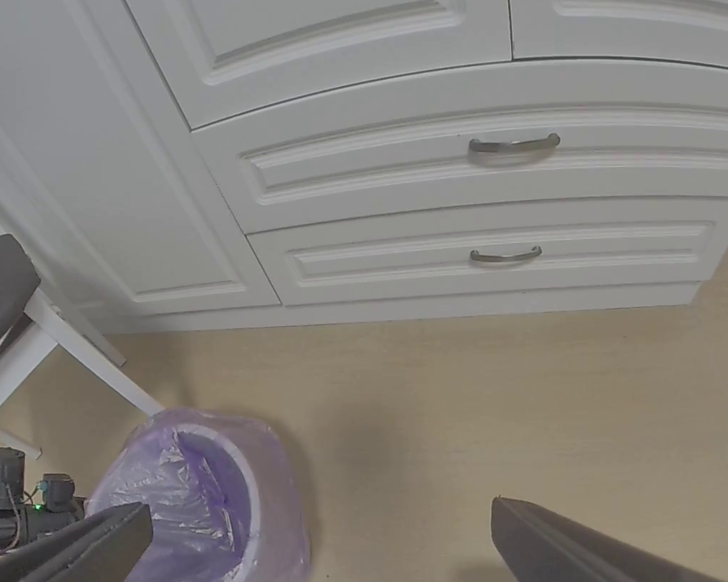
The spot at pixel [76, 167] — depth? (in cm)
48.1 centimetres.

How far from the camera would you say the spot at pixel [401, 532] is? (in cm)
46.5 centimetres.

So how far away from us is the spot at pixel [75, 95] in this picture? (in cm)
39.2 centimetres.

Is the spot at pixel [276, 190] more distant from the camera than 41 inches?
No.

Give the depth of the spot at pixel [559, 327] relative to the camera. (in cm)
64.9 centimetres.

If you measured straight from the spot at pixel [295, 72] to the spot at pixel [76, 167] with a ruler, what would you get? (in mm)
397 millimetres.

